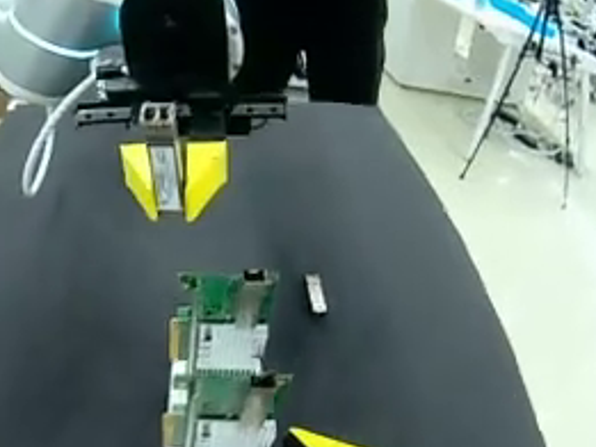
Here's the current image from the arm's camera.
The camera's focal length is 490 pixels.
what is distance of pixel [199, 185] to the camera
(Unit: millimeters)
234 mm
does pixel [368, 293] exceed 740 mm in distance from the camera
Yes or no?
No
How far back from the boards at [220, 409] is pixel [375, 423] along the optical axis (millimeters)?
143 mm
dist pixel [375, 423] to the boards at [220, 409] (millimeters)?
195 mm
